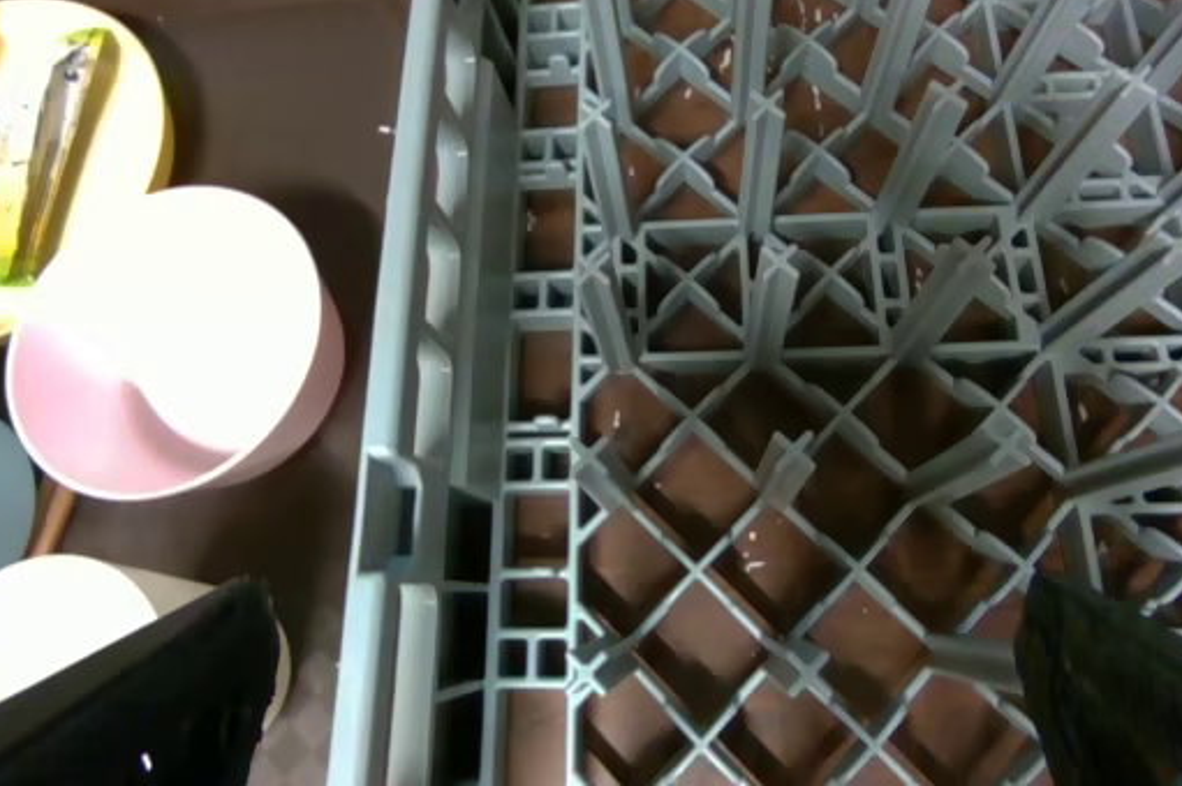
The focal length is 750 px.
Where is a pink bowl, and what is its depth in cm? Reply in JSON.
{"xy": [179, 338], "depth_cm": 31.1}
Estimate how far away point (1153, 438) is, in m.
0.263
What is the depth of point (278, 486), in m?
0.298
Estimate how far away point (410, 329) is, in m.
0.209
